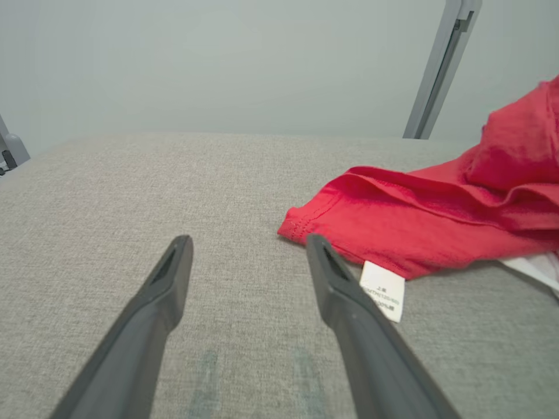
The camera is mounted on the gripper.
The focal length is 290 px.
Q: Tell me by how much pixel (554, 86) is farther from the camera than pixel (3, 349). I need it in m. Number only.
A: 0.068
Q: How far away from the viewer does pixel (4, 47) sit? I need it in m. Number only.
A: 0.553
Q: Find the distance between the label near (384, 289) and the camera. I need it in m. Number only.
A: 0.174
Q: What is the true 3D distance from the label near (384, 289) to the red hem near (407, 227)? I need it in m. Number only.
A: 0.050
